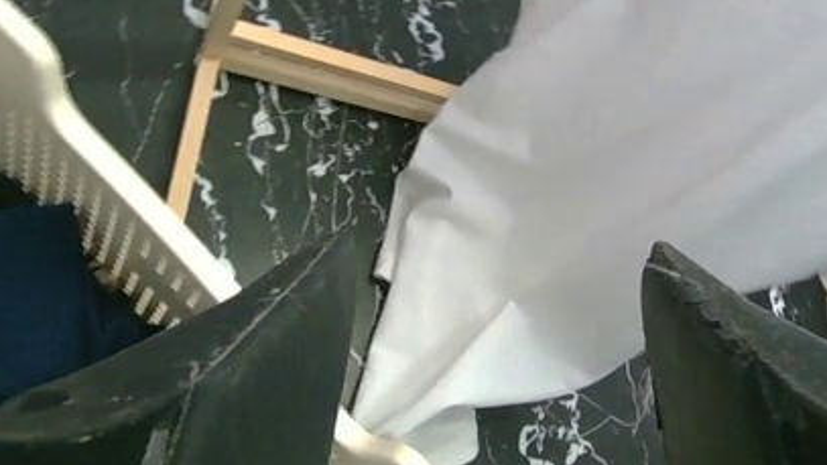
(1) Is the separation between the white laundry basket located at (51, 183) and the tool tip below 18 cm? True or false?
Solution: false
